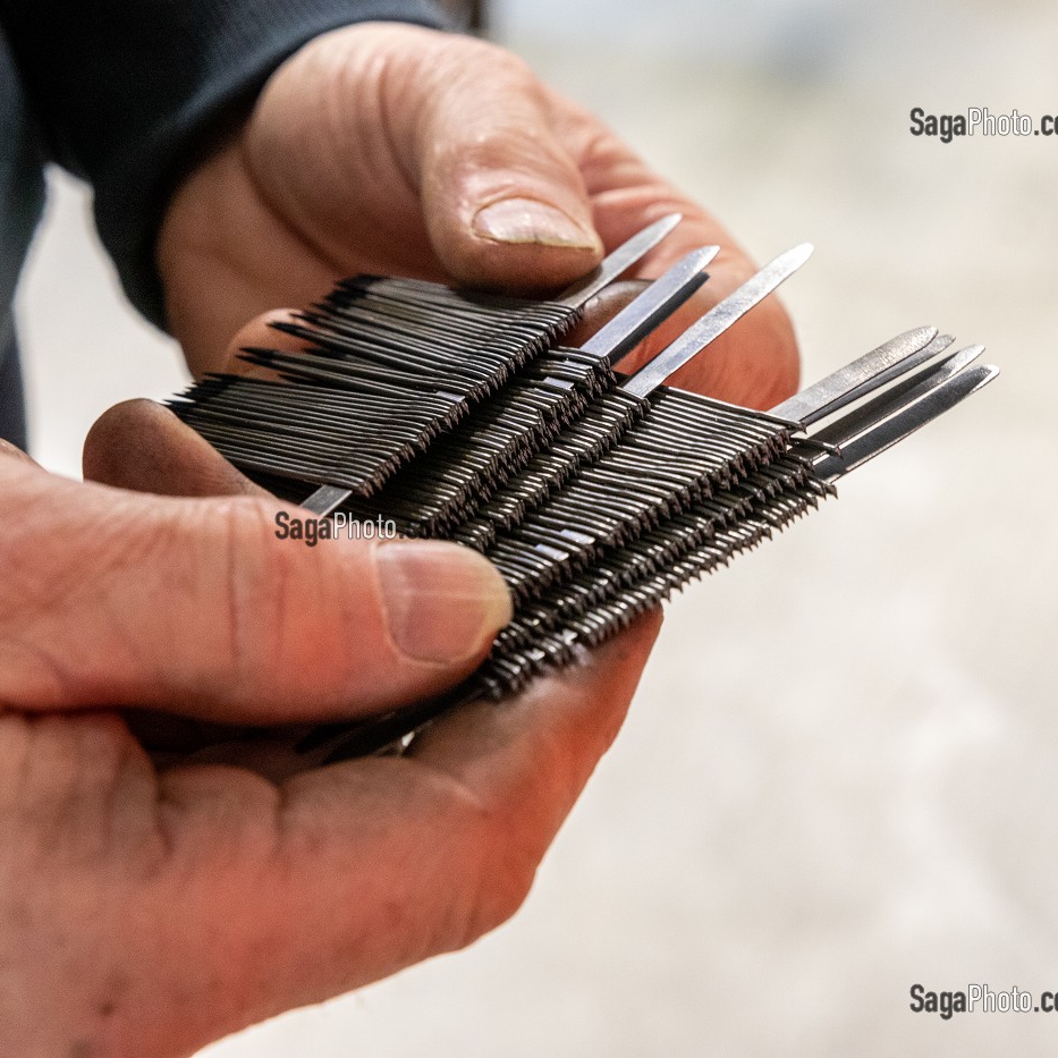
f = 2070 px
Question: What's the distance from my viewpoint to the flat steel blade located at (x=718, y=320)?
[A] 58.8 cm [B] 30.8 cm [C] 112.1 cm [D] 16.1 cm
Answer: B

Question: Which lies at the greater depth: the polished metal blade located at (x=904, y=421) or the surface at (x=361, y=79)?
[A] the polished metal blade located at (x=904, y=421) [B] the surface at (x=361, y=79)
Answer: B

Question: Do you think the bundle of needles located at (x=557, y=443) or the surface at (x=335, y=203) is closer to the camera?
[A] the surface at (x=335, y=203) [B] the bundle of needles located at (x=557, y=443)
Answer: B

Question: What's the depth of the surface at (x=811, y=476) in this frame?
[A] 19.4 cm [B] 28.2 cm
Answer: B

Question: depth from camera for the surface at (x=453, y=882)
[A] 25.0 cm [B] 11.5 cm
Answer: A

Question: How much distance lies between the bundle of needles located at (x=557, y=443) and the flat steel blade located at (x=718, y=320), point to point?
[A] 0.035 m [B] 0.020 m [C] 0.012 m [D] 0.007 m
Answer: A

